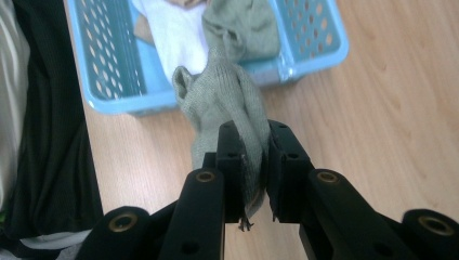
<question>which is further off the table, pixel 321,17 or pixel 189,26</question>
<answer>pixel 321,17</answer>
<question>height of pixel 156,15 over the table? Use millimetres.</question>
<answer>23 mm</answer>
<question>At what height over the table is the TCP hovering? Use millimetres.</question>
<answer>145 mm</answer>
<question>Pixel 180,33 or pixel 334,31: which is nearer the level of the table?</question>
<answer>pixel 180,33</answer>
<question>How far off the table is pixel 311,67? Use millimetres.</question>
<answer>82 mm</answer>
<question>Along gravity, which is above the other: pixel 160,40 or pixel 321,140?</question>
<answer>pixel 160,40</answer>
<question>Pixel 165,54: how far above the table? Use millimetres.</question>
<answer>24 mm</answer>
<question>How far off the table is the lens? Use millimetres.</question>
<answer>255 mm</answer>
